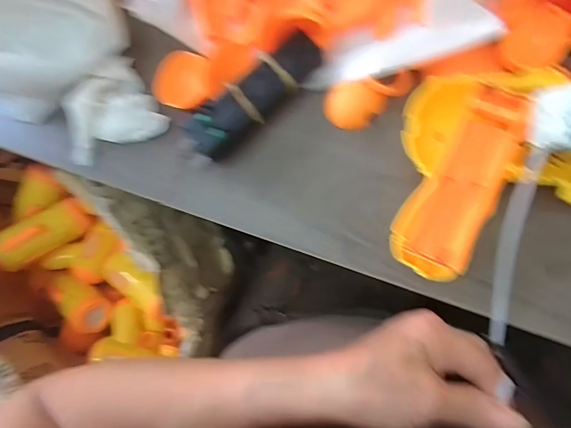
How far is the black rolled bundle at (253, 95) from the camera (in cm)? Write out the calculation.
Opposite edges: (192, 148), (315, 43)
True span ≈ 11.4 cm
Apparent span = √((315 − 192)² + (148 − 43)²) = 162 px
Focal length ≈ 370 px
Depth = focal length × true span / apparent span = 370 × 11.4 / 162 = 26.0 cm
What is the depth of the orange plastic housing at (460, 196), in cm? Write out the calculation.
Opposite edges: (503, 90), (416, 273)
True span ≈ 12.7 cm
Apparent span = √((503 − 416)² + (273 − 90)²) = 203 px
Depth = focal length × true span / apparent span = 370 × 12.7 / 203 = 23.1 cm
